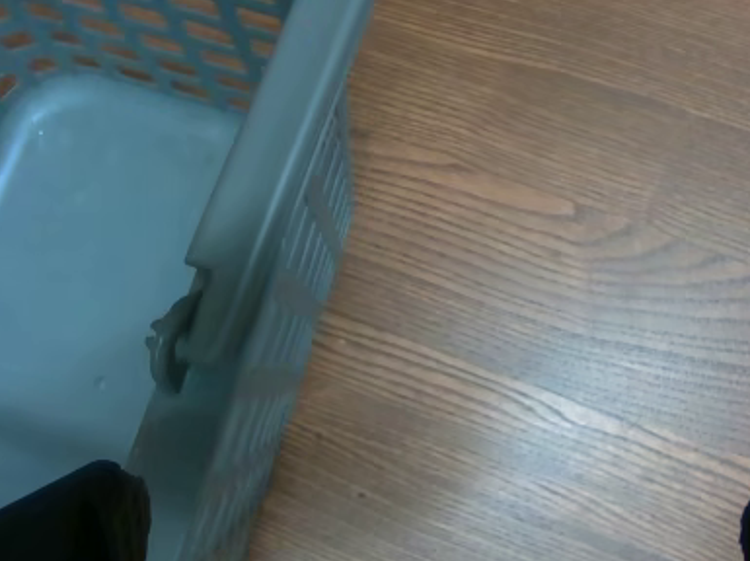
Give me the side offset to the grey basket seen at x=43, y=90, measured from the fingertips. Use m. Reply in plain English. The left/right gap between the gripper fingers and the grey basket seen at x=43, y=90 measures 0.250 metres left.
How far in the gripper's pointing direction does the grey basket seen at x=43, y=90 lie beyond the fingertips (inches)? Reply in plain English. In the pointing direction, the distance still to close between the jaws and the grey basket seen at x=43, y=90 is 13.3 inches.
